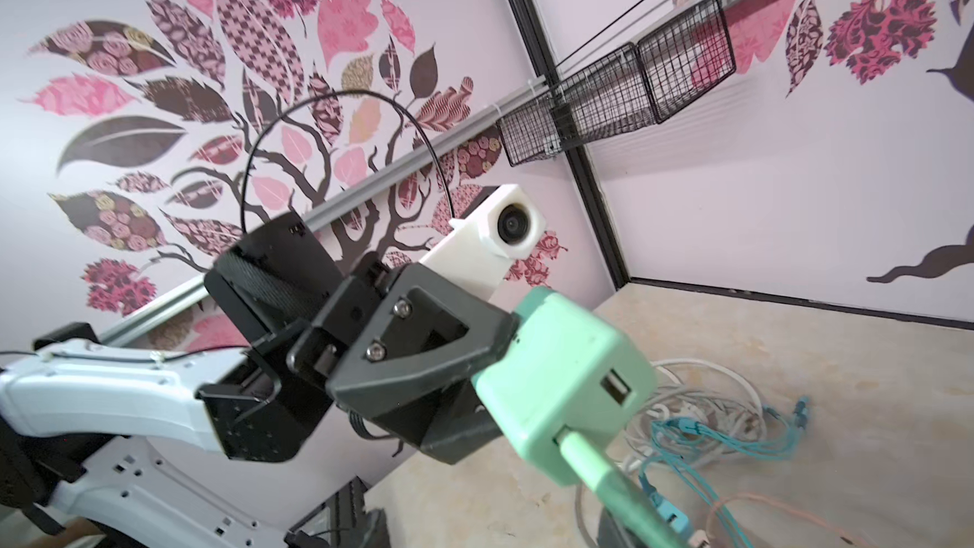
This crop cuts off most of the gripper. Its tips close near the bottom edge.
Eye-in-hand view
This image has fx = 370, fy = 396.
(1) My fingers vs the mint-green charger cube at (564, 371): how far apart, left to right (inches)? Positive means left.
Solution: -0.8
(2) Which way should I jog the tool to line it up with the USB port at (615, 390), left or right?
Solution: right
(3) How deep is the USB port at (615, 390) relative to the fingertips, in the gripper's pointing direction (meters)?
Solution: 0.015
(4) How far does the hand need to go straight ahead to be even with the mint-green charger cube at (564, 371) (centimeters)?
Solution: 1.7
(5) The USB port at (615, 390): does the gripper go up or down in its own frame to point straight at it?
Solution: up
